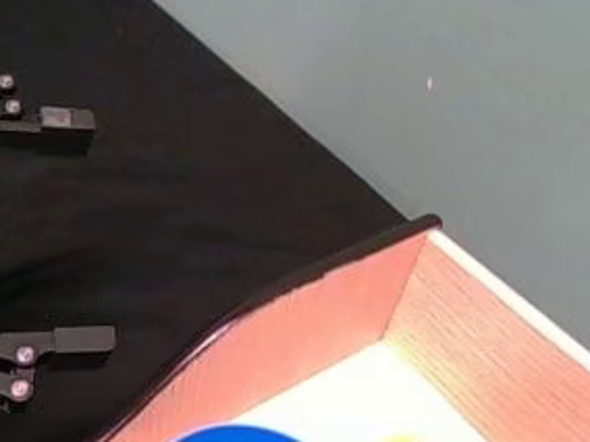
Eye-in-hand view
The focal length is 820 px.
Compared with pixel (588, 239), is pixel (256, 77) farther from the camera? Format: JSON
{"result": true}

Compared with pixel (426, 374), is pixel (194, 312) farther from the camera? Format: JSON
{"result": true}

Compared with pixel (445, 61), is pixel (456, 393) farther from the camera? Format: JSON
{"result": false}

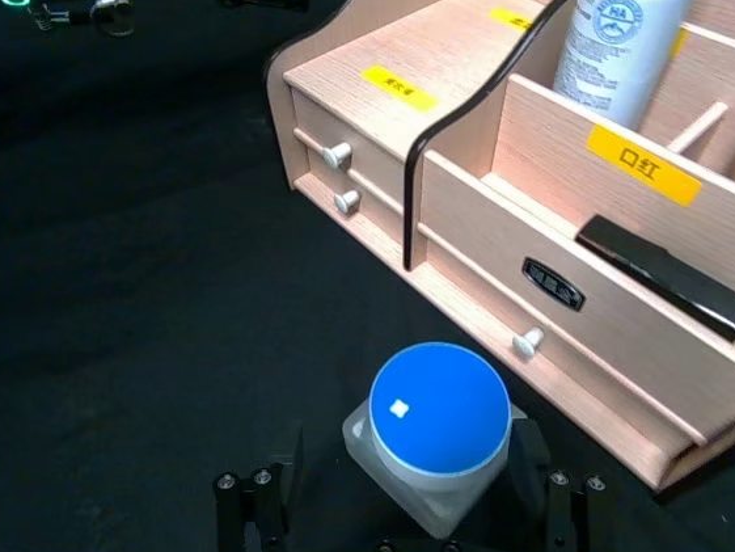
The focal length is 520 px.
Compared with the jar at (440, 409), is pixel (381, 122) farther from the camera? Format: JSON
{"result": true}

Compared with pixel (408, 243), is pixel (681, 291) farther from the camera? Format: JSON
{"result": false}

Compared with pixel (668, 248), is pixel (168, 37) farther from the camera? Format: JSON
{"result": true}

